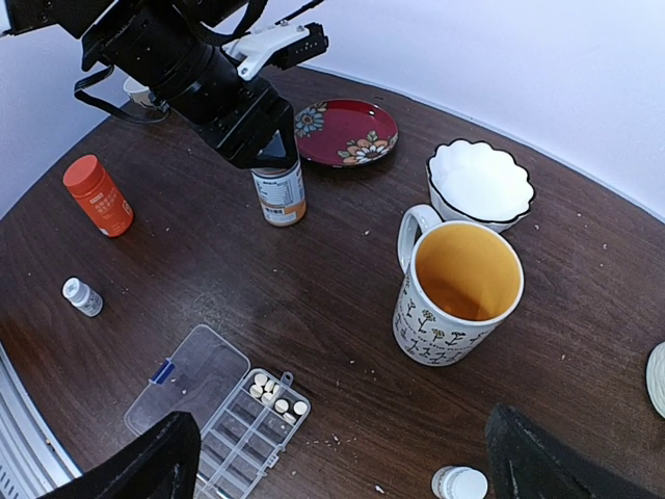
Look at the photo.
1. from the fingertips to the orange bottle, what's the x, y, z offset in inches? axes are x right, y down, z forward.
[-11.4, -5.2, 9.3]
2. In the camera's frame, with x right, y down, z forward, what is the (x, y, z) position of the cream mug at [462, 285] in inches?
[4.5, 1.4, 12.2]
